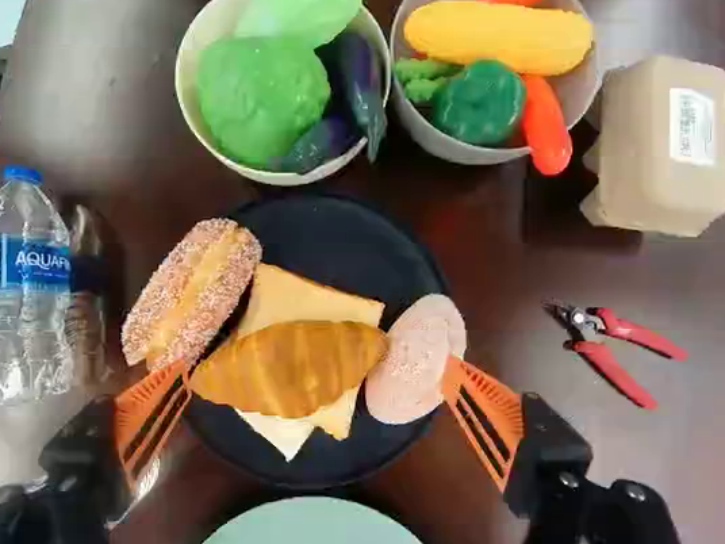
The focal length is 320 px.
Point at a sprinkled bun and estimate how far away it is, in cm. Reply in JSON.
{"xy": [192, 295], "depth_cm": 23.2}
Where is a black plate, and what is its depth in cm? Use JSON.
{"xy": [337, 228], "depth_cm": 29.4}
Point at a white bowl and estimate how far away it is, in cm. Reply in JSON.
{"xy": [190, 104], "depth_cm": 24.7}
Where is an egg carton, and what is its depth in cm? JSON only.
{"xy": [664, 148], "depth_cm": 23.6}
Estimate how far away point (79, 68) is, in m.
0.312
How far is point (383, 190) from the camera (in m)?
0.304
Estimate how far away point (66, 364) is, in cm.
28.2
